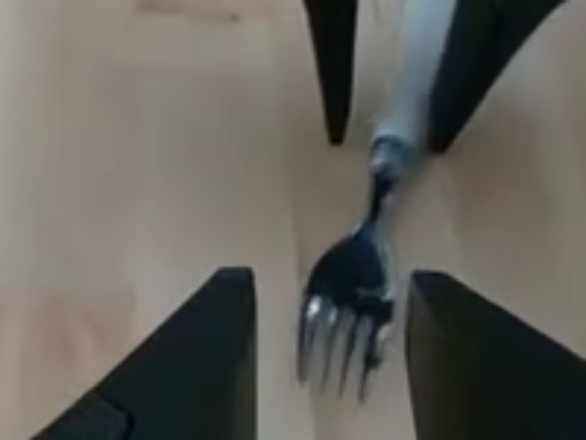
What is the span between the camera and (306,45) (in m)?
0.293

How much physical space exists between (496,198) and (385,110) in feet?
0.137

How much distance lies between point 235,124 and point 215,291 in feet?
0.589

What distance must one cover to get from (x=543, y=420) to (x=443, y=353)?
2.0 cm

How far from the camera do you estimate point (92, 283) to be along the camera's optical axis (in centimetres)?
24.6

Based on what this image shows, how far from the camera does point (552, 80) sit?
0.303 meters

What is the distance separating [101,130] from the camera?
26.7 cm

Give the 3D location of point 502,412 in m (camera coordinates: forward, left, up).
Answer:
(0.079, -0.017, -0.015)

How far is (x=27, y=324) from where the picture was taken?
238 mm

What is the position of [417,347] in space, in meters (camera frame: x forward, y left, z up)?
(0.101, -0.013, -0.013)

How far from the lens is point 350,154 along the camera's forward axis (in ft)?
0.909

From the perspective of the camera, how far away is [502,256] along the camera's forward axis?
26.9 cm

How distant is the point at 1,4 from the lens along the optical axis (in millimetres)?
281

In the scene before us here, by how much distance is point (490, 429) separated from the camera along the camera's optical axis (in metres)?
0.081

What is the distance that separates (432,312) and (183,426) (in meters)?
0.035

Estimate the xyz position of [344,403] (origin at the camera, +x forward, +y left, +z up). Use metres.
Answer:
(0.242, -0.012, -0.045)
